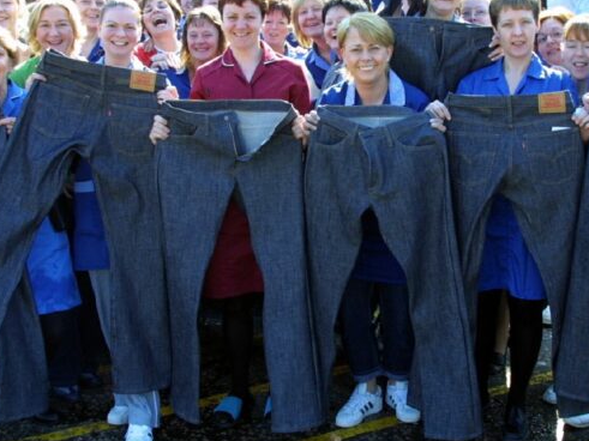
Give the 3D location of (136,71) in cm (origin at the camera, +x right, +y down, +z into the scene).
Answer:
(-72, -68, 447)

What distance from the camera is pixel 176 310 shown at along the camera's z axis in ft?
14.9

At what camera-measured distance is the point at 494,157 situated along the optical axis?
416cm

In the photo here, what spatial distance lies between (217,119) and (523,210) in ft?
4.58

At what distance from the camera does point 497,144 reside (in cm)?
417

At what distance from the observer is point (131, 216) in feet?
14.9

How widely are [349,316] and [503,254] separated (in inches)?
33.1

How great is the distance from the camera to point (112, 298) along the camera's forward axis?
15.1ft

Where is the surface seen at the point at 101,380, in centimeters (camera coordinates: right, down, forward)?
(-104, 86, 544)

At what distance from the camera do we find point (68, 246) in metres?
4.71

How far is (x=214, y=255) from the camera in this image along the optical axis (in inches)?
177

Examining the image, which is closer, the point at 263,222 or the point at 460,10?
the point at 263,222

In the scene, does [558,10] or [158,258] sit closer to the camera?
[158,258]

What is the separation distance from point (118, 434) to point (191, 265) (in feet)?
3.14

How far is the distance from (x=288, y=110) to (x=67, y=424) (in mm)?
1922

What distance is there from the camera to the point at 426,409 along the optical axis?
14.1 ft

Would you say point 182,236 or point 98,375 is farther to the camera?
point 98,375

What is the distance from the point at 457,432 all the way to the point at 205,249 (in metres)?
1.36

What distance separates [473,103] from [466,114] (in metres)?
0.06

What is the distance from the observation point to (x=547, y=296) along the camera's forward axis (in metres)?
4.19

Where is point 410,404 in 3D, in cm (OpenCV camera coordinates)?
(52, 82, 442)
